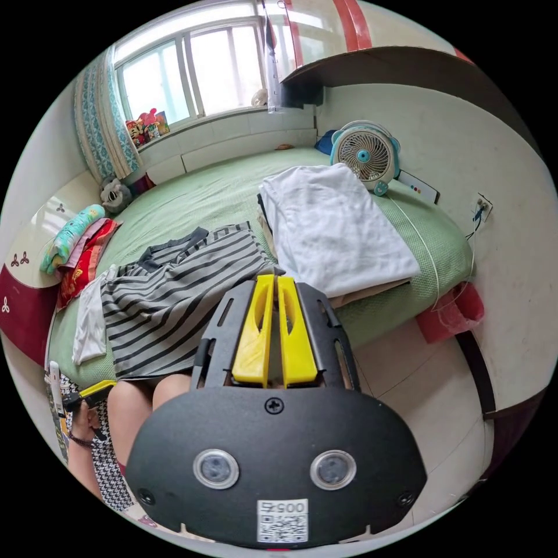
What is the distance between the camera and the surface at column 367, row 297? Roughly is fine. 37 centimeters
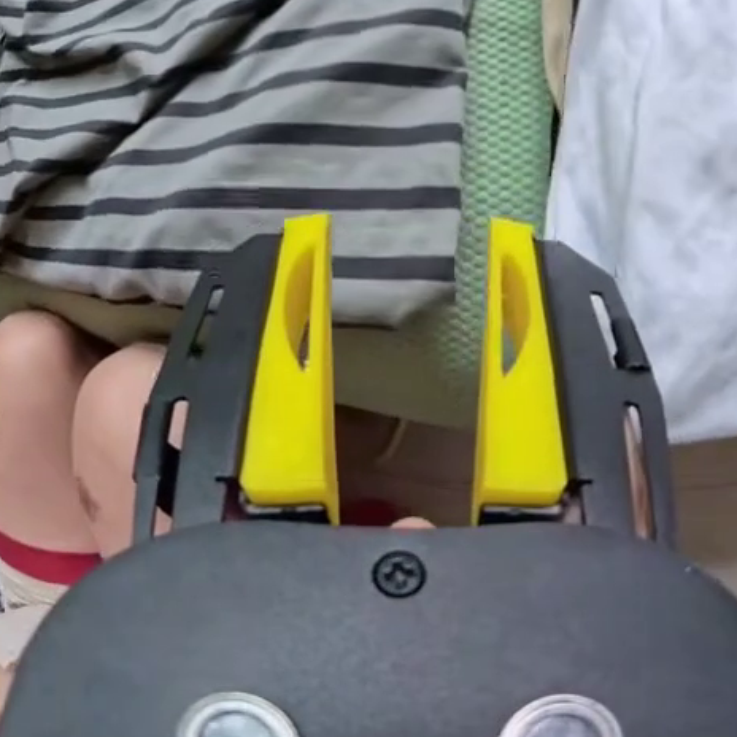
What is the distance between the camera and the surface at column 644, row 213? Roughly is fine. 13 centimeters
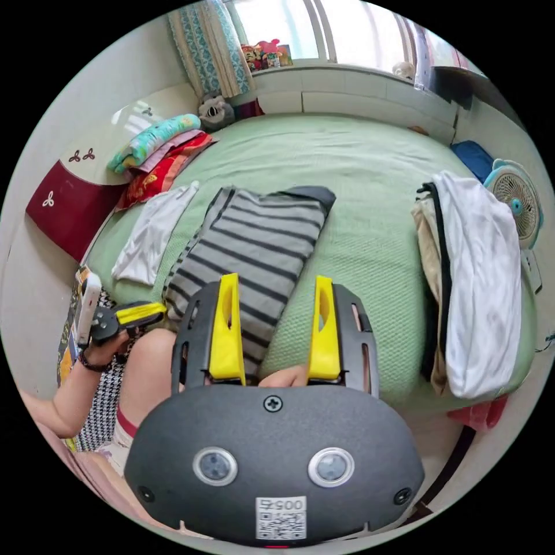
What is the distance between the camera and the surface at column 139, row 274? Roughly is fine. 41 centimeters
